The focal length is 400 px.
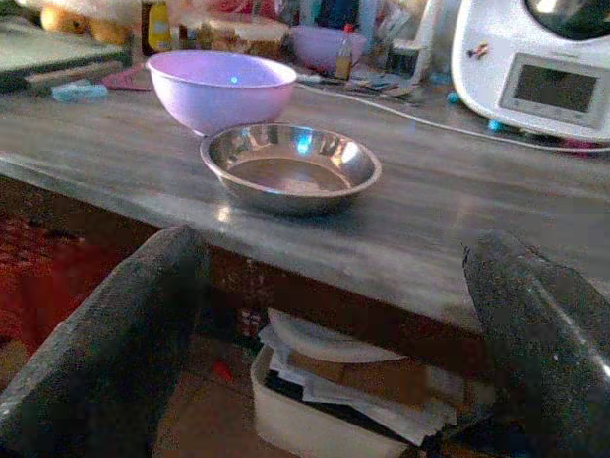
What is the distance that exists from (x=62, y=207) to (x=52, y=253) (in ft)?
1.183

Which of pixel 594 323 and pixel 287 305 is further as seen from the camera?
pixel 287 305

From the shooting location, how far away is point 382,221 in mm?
295

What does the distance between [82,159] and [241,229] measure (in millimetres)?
165

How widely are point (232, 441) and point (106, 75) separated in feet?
2.486

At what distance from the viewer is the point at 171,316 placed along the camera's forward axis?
76mm

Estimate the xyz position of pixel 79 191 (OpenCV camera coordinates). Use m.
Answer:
(-0.170, -0.028, 0.298)

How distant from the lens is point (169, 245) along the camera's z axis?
8.4 cm

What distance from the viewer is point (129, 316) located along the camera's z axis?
0.064 meters

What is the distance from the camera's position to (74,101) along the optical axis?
17.56 inches

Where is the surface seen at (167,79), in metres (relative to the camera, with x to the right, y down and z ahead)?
(-0.118, -0.129, 0.341)

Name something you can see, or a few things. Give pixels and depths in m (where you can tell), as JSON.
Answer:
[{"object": "lilac bowl", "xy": [221, 87]}, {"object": "steel dish", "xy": [290, 167], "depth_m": 0.329}]

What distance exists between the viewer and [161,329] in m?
0.072

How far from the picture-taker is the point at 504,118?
0.521 metres

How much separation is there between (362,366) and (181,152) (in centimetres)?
53.4

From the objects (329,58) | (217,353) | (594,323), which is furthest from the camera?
(217,353)

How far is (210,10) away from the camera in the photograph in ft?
2.284

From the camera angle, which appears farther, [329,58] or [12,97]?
[329,58]
